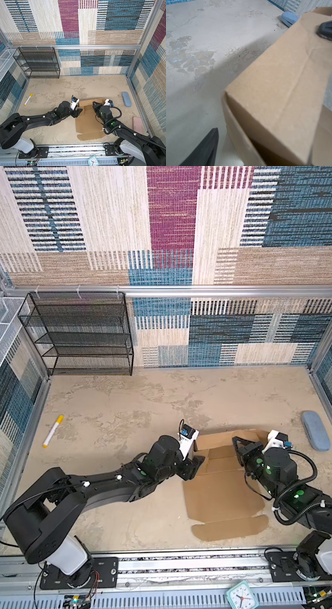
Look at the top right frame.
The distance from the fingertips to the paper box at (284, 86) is 6.6 centimetres.
